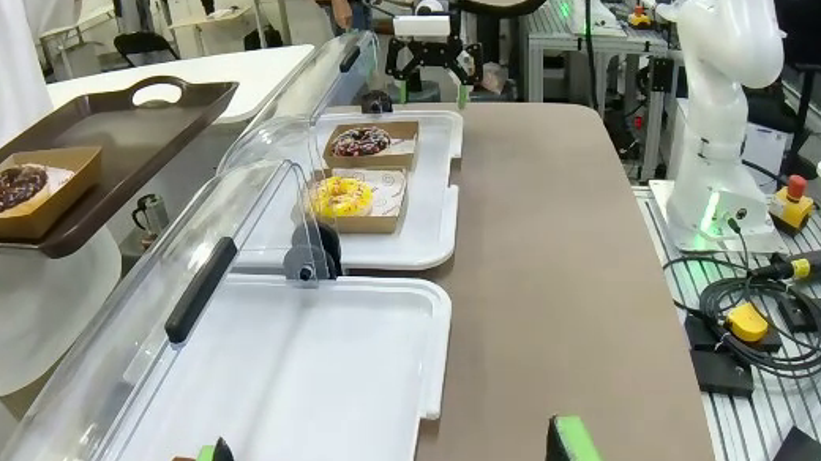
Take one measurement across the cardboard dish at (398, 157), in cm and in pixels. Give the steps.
Physical span: about 14.7 cm
Edges: (327, 145), (416, 145)
Apparent span = 416 - 327 = 89 px
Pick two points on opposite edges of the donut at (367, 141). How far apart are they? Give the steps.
Physical span: about 8.6 cm
Edges: (334, 143), (390, 139)
Apparent span = sqrt((390 - 334)^2 + (143 - 139)^2) = 56 px
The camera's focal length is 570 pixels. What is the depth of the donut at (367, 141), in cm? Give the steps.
Depth = focal length * physical span / apparent span = 570 * 8.6 / 56 = 87.5 cm
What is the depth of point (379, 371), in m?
0.534
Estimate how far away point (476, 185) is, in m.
0.800
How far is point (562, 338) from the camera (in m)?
0.541
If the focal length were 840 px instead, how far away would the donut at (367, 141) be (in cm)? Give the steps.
Depth = focal length * physical span / apparent span = 840 * 8.6 / 56 = 129.0 cm
